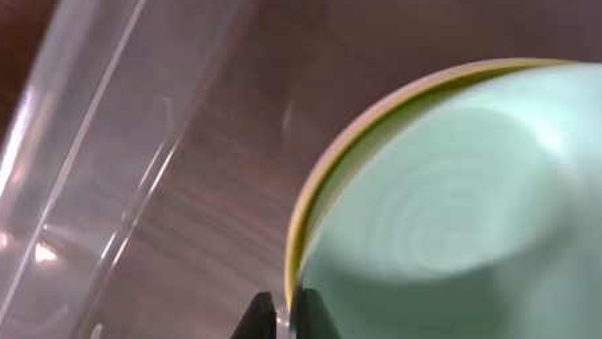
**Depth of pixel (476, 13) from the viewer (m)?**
0.155 m

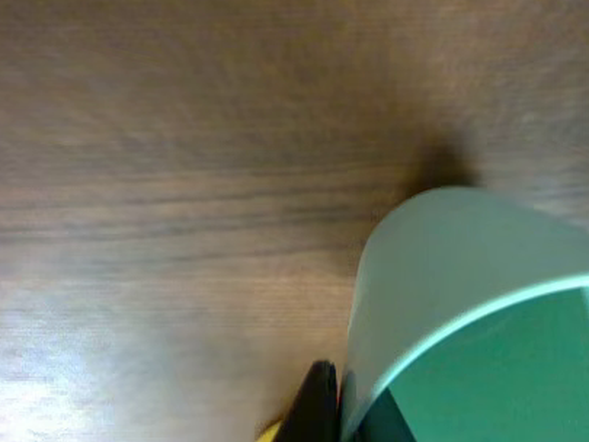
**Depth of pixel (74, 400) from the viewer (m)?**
0.195 m

